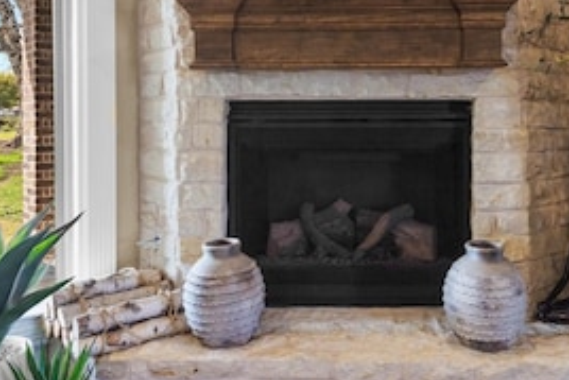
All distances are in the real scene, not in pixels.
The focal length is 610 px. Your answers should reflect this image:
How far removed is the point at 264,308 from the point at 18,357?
0.83 meters

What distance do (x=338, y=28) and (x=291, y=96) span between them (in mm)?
325

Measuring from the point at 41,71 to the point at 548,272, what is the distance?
222 centimetres

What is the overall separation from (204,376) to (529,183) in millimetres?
1360

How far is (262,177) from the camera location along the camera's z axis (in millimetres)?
2546

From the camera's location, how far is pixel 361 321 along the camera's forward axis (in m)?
2.36

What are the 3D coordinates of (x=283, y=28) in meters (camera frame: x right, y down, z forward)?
(0.00, -0.61, 2.25)

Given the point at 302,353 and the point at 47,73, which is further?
the point at 47,73

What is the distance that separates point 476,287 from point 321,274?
0.68 meters

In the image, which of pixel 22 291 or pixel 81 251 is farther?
pixel 81 251

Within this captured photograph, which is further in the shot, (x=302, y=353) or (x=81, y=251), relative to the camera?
(x=81, y=251)

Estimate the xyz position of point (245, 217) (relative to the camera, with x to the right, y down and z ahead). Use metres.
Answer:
(-0.14, 0.10, 2.54)

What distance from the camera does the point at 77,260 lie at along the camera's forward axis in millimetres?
2688

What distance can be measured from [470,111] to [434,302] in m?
0.77

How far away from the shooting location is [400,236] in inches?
99.6

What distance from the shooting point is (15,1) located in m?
2.53

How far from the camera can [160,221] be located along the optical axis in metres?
2.62

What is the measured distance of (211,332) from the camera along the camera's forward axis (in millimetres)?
2155

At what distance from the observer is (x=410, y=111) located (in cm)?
233

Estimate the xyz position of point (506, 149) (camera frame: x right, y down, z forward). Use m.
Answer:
(0.85, -0.16, 2.27)

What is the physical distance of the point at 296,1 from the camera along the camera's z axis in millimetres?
2190
